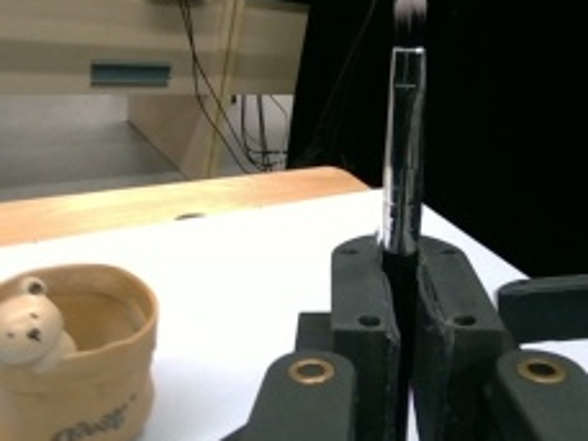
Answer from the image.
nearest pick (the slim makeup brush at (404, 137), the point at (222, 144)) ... slim makeup brush at (404, 137)
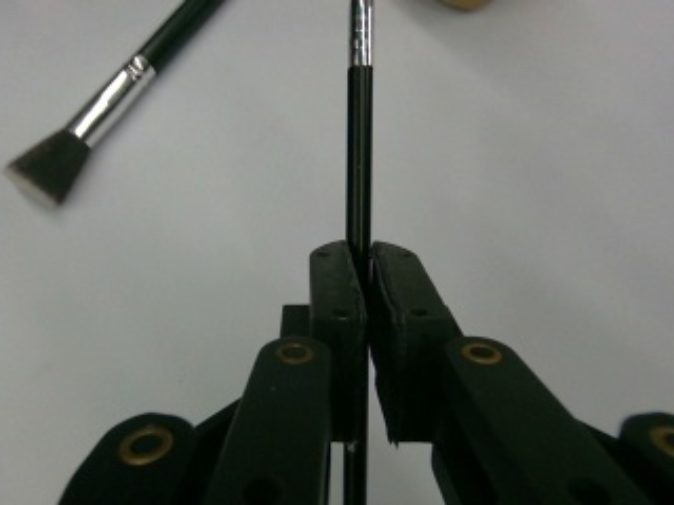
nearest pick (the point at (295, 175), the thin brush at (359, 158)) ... thin brush at (359, 158)
